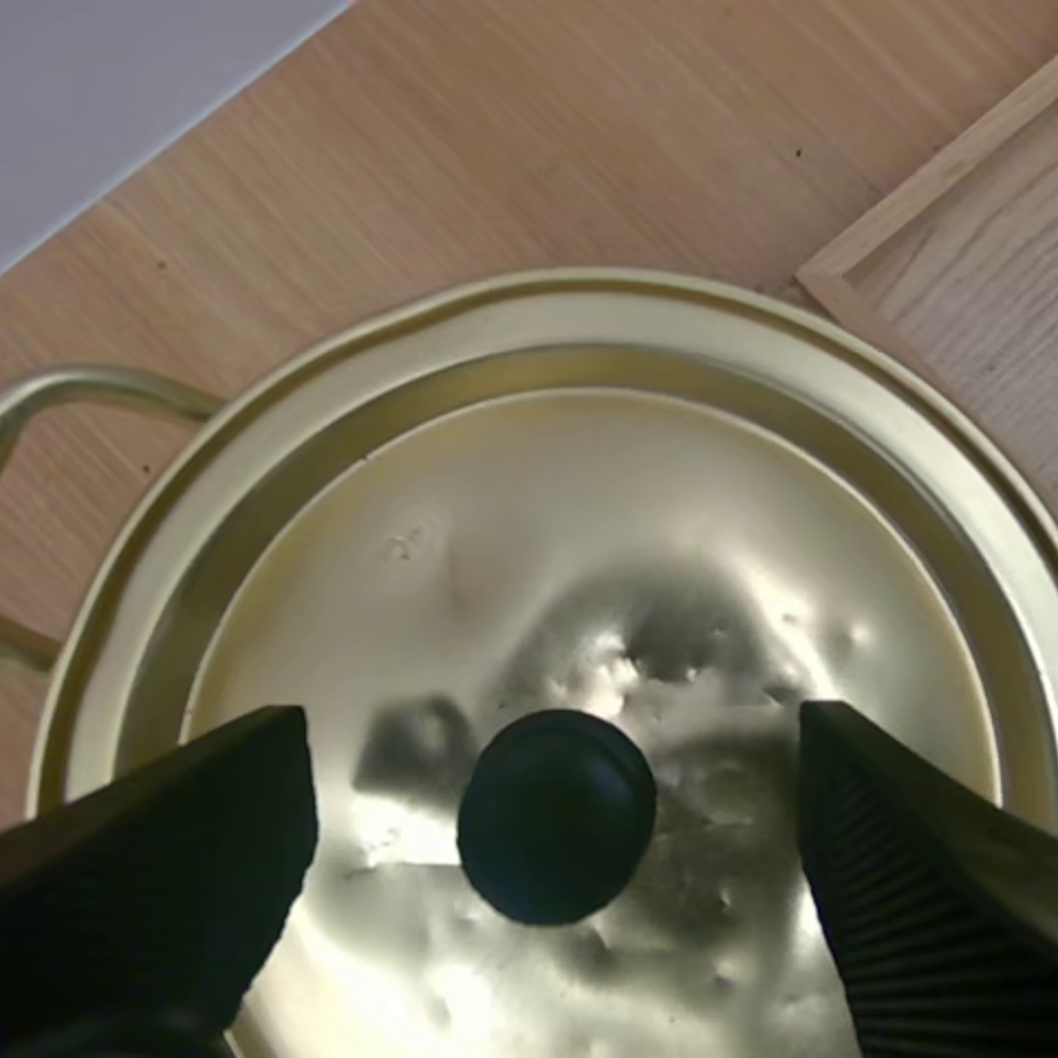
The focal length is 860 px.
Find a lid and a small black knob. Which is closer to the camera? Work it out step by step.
Lid: at (642, 501), depth ≈ 14.0 cm
Small black knob: at (558, 799), depth ≈ 10.4 cm
Comparison: 10.4 < 14.0
Closer: small black knob
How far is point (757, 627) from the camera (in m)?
0.134
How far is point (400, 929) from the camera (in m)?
0.127
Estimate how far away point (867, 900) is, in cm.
9.1
